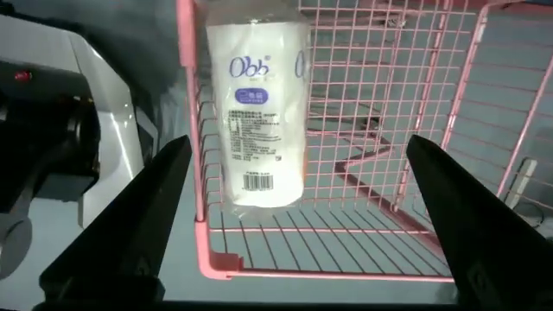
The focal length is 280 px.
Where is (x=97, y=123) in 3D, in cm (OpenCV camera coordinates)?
(-47.2, -8.2, 74.5)

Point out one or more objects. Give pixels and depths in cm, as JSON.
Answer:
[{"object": "white roll pack", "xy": [257, 111], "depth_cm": 22.6}]

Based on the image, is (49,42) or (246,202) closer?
(246,202)

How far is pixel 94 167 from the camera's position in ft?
2.574

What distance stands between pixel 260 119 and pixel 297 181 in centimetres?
7.3

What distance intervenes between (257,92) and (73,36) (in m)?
0.625

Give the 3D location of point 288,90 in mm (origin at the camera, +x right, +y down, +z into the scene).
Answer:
(11, -51, 224)

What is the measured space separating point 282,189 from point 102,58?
2.043ft

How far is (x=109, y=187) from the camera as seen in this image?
79.1 centimetres

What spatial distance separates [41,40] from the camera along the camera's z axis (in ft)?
2.036

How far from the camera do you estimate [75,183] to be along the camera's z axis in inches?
30.60

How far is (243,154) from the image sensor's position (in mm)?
243

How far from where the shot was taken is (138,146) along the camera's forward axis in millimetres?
787

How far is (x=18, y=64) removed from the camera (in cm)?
64.3

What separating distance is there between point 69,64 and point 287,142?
669 mm

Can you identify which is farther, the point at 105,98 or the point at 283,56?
the point at 105,98

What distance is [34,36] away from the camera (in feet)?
2.015
